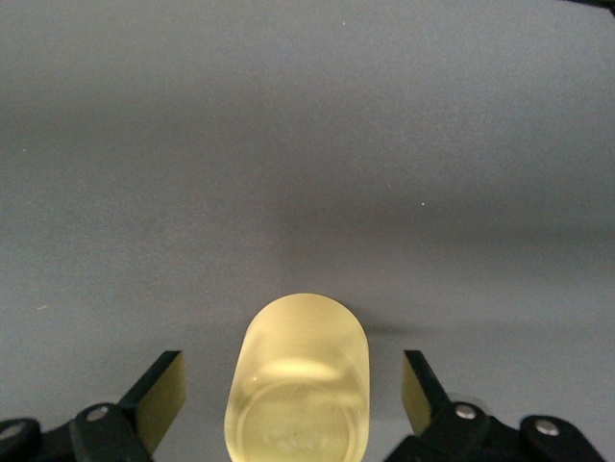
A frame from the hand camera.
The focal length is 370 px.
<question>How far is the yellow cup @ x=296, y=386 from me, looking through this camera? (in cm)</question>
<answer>14.2 centimeters</answer>
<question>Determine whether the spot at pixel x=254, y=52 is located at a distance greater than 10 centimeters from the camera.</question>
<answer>yes</answer>
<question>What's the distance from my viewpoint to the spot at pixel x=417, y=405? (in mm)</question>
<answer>126 millimeters</answer>
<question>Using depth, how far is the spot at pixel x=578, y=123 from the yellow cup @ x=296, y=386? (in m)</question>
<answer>0.221 meters</answer>
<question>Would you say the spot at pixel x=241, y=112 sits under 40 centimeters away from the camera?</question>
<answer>yes</answer>
